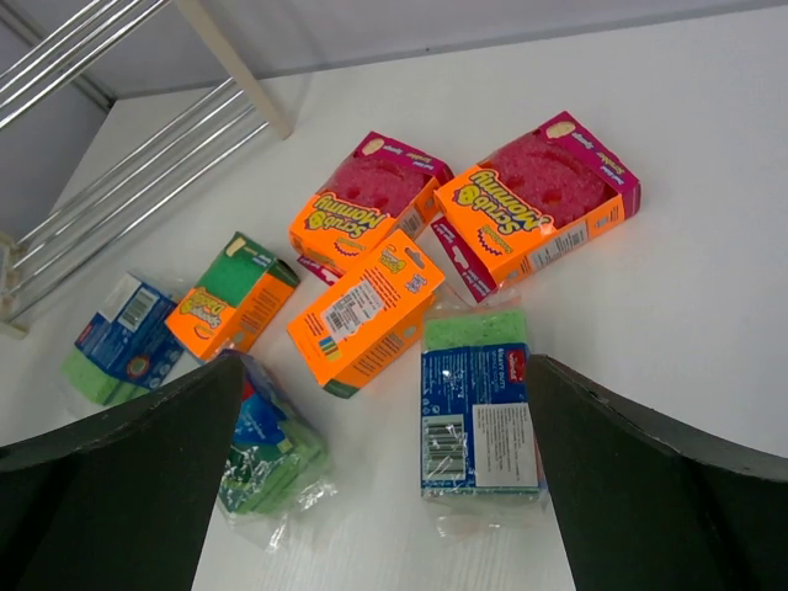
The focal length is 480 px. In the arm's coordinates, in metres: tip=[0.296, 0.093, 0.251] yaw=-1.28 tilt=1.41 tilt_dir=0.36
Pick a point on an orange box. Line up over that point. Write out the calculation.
Orange box: at (335, 230)
Where the gripper would land: (487, 469)
Error right in the picture ≈ -0.124 m
Error up in the picture ≈ 0.225 m
Picture right, in the arm's axes = (cos(yaw), sin(yaw)) = (cos(-1.28), sin(-1.28)) = (0.287, -0.958)
Picture up, in the arm's axes = (-sin(yaw), cos(yaw)) = (0.958, 0.287)
Move = error right * picture right + error up * picture up = -0.124 * (0.287, -0.958) + 0.225 * (0.958, 0.287) = (0.180, 0.183) m
Target = tip + move = (0.296, 0.093) + (0.180, 0.183) = (0.476, 0.276) m
Distance to move = sqrt(0.180^2 + 0.183^2) = 0.257 m
Lined up before moving (within 0.02 m)? 0.257 >= 0.02, so no
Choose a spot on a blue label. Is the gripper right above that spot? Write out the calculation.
Blue label: at (466, 376)
Where the gripper would land: (487, 469)
Error right in the picture ≈ -0.007 m
Error up in the picture ≈ 0.060 m
Picture right, in the arm's axes = (cos(yaw), sin(yaw)) = (cos(-1.28), sin(-1.28)) = (0.287, -0.958)
Picture up, in the arm's axes = (-sin(yaw), cos(yaw)) = (0.958, 0.287)
Move = error right * picture right + error up * picture up = -0.007 * (0.287, -0.958) + 0.060 * (0.958, 0.287) = (0.055, 0.024) m
Target = tip + move = (0.296, 0.093) + (0.055, 0.024) = (0.351, 0.117) m
Distance to move = sqrt(0.055^2 + 0.024^2) = 0.060 m
Lined up (within 0.02 m)? 0.060 >= 0.02, so no
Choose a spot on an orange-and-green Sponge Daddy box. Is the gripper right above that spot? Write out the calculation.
Orange-and-green Sponge Daddy box: at (362, 323)
Where the gripper would land: (487, 469)
Error right in the picture ≈ -0.091 m
Error up in the picture ≈ 0.121 m
Picture right, in the arm's axes = (cos(yaw), sin(yaw)) = (cos(-1.28), sin(-1.28)) = (0.287, -0.958)
Picture up, in the arm's axes = (-sin(yaw), cos(yaw)) = (0.958, 0.287)
Move = error right * picture right + error up * picture up = -0.091 * (0.287, -0.958) + 0.121 * (0.958, 0.287) = (0.090, 0.122) m
Target = tip + move = (0.296, 0.093) + (0.090, 0.122) = (0.386, 0.215) m
Distance to move = sqrt(0.090^2 + 0.122^2) = 0.152 m
Lined up (within 0.02 m)? 0.152 >= 0.02, so no
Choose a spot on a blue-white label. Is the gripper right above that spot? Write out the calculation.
Blue-white label: at (477, 430)
Where the gripper would land: (487, 469)
Error right in the picture ≈ -0.003 m
Error up in the picture ≈ 0.024 m
Picture right, in the arm's axes = (cos(yaw), sin(yaw)) = (cos(-1.28), sin(-1.28)) = (0.287, -0.958)
Picture up, in the arm's axes = (-sin(yaw), cos(yaw)) = (0.958, 0.287)
Move = error right * picture right + error up * picture up = -0.003 * (0.287, -0.958) + 0.024 * (0.958, 0.287) = (0.022, 0.010) m
Target = tip + move = (0.296, 0.093) + (0.022, 0.010) = (0.318, 0.103) m
Distance to move = sqrt(0.022^2 + 0.010^2) = 0.024 m
Lined up (within 0.02 m)? 0.024 >= 0.02, so no
